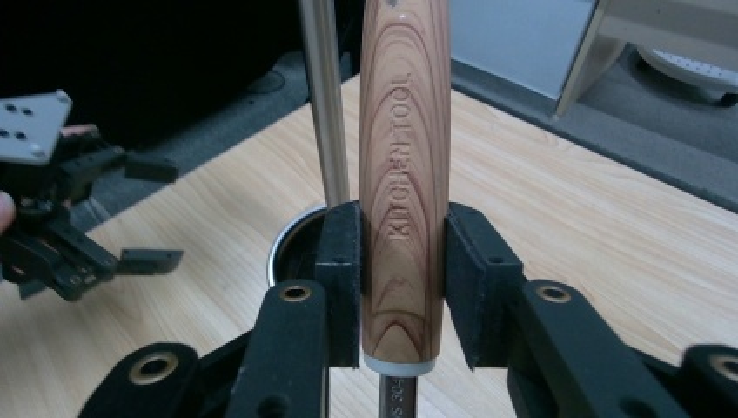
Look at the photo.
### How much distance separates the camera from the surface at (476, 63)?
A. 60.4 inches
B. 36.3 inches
A

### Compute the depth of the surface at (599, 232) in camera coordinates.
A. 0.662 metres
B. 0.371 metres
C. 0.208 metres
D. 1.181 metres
B

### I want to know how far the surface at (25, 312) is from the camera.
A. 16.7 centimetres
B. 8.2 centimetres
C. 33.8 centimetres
C

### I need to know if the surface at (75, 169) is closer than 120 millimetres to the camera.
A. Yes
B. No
B

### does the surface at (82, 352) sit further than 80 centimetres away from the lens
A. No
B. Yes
A

